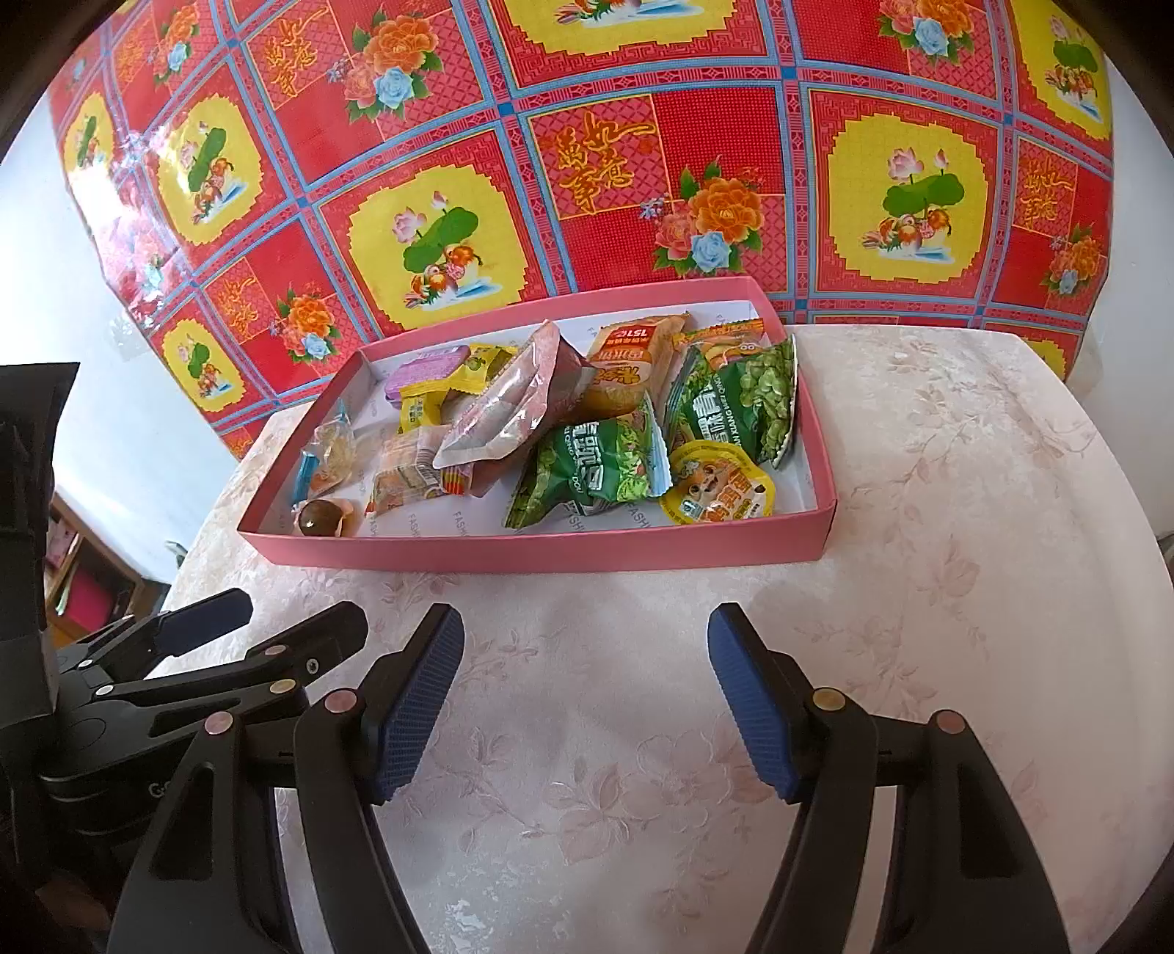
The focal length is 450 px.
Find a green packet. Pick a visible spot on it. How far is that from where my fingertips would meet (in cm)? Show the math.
Where the fingertips would meet: pixel (591, 616), depth ≈ 12.9 cm
Green packet: pixel (596, 465), depth ≈ 16.1 cm
Ahead = object depth − fingertip depth = 16.1 − 12.9 = 3.2 cm
Right of the fingertips ≈ 0.2 cm
Down from the fingertips ≈ -4.6 cm
Distance = √(ahead² + right² + down²) = √(3.2² + 0.2² + (-4.6)²) = 5.6 cm
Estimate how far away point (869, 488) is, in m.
0.160
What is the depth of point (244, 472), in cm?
28.7
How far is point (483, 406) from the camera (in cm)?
16.2
